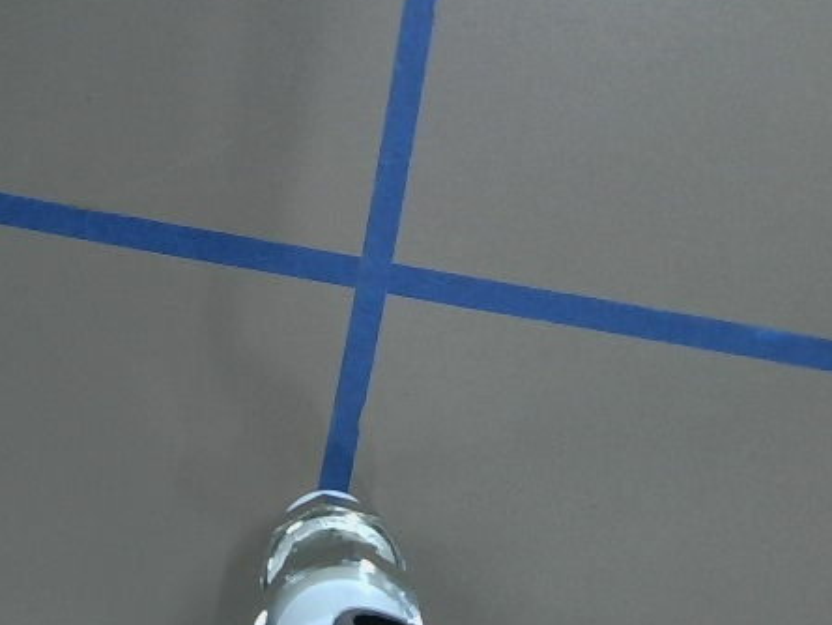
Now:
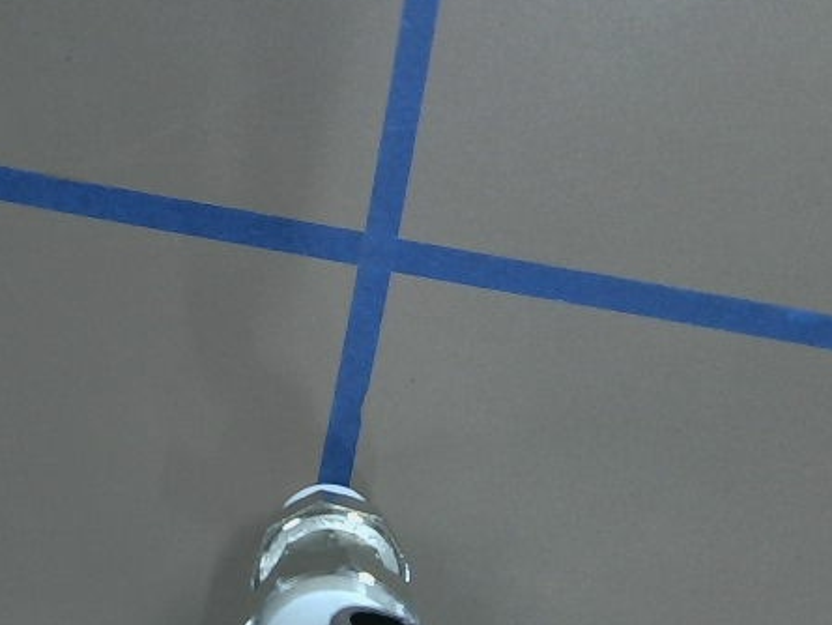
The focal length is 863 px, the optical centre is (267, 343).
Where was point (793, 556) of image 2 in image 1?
[763, 558]
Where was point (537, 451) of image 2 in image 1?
[523, 460]
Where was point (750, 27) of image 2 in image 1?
[719, 66]
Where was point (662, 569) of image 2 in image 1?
[641, 570]
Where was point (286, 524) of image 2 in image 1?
[291, 527]
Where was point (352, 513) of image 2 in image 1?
[352, 514]
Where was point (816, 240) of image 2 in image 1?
[781, 263]
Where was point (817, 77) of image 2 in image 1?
[782, 112]
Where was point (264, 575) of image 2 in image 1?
[272, 576]
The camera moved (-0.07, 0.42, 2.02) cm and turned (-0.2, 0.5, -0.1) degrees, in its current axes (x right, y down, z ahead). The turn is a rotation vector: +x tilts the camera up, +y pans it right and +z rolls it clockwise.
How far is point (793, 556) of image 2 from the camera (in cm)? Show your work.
In image 1: (763, 558)
Lens distortion: small
Without the rotation = (763, 558) rotated by (0.2, -0.5, 0.1) degrees = (752, 555)
Disparity in x = 752 - 793 = -41 px
Pixels from centre = 752 - 267 = 485 px
Depth = (focal length × move right - pixels from centre × move ahead) / disparity = (863 × (-0.07) - 485 × 2.02) / (-41) = (-60.41 - 979.7) / (-41) = -1040.11 / (-41) = 25.4 cm
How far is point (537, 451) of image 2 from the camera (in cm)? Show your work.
In image 1: (523, 460)
Lens distortion: small
Without the rotation = (523, 460) rotated by (0.2, -0.5, 0.1) degrees = (515, 457)
Disparity in x = 515 - 537 = -22 px
Pixels from centre = 515 - 267 = 248 px
Depth = (focal length × move right - pixels from centre × move ahead) / disparity = (863 × (-0.07) - 248 × 2.02) / (-22) = (-60.41 - 500.96) / (-22) = -561.37 / (-22) = 25.5 cm
